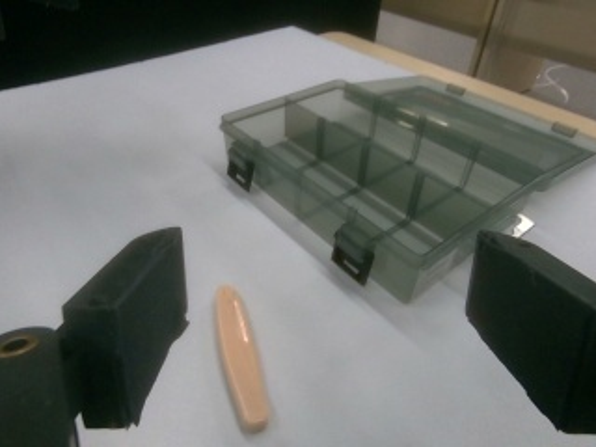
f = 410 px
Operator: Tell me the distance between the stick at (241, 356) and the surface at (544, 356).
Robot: That's roughly 15.2 centimetres.
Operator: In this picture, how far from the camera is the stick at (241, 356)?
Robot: The depth is 20.0 centimetres.
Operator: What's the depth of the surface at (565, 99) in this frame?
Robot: Close to 191.9 centimetres.
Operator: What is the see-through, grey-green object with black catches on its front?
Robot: It is a plastic organiser box with divided compartments.
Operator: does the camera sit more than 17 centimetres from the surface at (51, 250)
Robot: yes
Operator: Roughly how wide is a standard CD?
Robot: About 12 centimetres
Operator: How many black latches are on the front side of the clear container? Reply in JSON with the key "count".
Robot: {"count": 2}
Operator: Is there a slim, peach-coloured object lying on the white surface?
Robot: Yes, a slim peach-coloured object is lying on the white surface.
